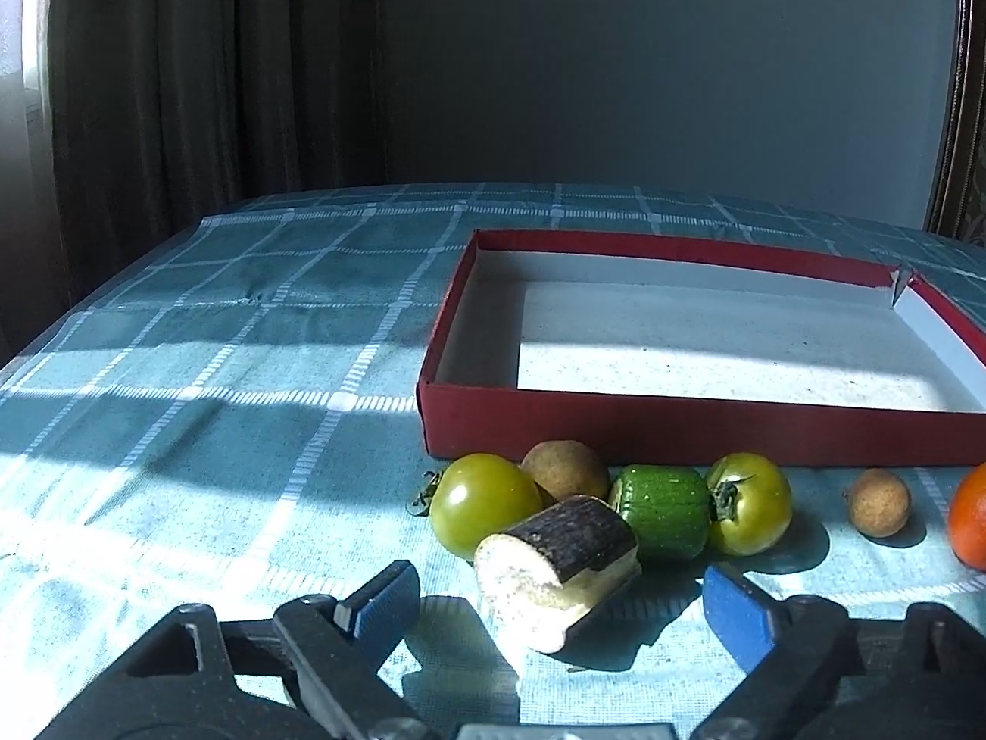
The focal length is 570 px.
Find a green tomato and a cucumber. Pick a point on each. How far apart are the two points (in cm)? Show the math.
Green tomato: at (750, 491), depth ≈ 17.3 cm
Cucumber: at (662, 501), depth ≈ 17.2 cm
Gap across the image ≈ 3.0 cm
Depth gap = 17.3 - 17.2 = 0.1 cm
Total distance = sqrt(gap across the image^2 + depth gap^2) = sqrt(3.0^2 + 0.1^2) = 3.0 cm
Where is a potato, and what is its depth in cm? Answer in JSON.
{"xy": [876, 501], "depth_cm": 18.8}
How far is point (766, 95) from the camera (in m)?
0.944
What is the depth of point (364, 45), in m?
1.017
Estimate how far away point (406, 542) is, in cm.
18.4
